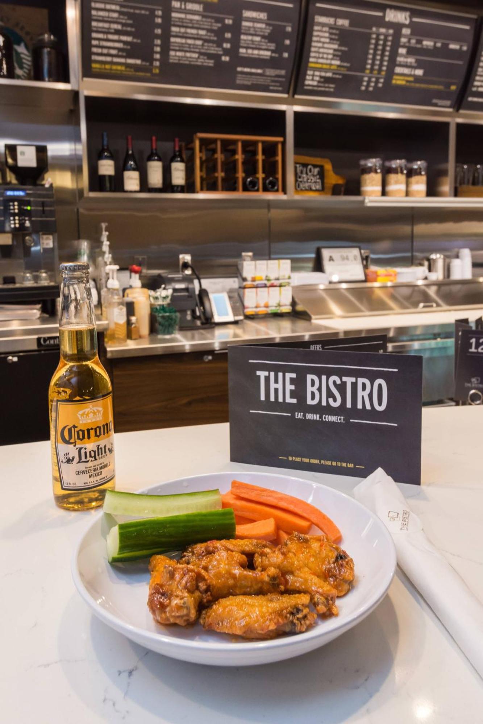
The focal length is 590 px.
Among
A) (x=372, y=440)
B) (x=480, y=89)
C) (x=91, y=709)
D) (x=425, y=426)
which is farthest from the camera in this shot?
(x=480, y=89)

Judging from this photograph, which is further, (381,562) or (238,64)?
(238,64)

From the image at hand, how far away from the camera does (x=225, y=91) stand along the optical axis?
3111 mm

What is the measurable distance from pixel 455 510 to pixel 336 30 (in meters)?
3.12

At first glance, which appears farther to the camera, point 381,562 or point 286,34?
point 286,34

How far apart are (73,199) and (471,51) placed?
8.36 ft

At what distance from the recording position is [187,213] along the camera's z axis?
11.4ft

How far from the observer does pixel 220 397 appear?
2789 mm

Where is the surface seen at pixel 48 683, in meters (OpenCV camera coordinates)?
(-0.19, 0.31, 0.57)

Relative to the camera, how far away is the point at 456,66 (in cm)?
355

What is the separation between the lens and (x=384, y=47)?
338cm

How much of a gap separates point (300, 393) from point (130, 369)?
1657 mm

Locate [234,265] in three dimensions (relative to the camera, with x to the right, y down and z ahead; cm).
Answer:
(-4, -59, 363)

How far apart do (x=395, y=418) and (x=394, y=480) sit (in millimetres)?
115

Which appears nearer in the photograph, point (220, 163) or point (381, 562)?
point (381, 562)

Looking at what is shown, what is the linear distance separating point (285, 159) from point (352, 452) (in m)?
2.50

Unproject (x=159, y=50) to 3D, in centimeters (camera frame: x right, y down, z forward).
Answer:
(-41, -157, 296)

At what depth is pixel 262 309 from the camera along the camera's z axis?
335 cm

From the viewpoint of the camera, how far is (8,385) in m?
2.57

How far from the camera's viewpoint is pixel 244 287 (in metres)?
3.30

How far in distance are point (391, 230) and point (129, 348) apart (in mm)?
2185

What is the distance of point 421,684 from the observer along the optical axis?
561 millimetres

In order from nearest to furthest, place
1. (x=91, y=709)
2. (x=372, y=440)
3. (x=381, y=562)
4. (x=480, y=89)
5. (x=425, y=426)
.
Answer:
(x=91, y=709)
(x=381, y=562)
(x=372, y=440)
(x=425, y=426)
(x=480, y=89)
